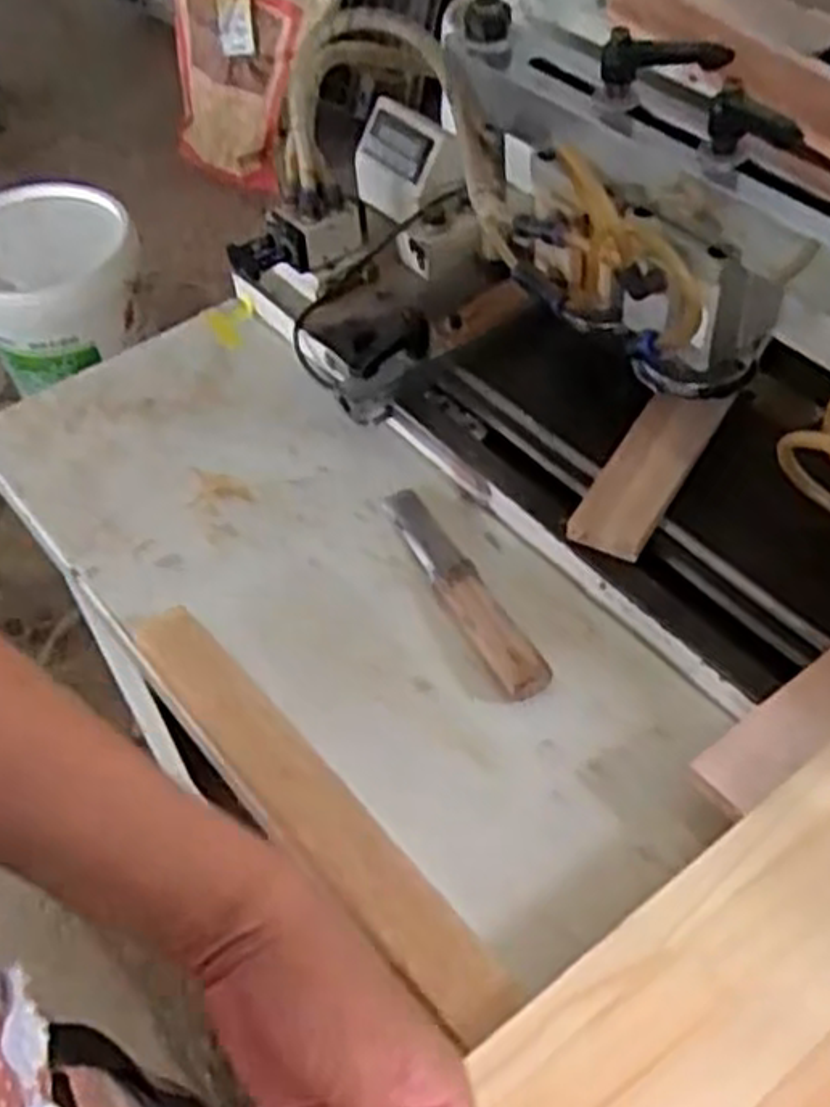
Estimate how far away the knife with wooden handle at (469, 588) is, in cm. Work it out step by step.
Endpoints: (388, 497), (537, 695)
True span ~ 15.9 cm
Span in the image = sqrt((537 - 388)**2 + (695 - 497)**2) = 248 px
Focal length ~ 1100 px
Distance = focal length * true span / span in the image = 1100 * 15.9 / 248 = 70.5 cm
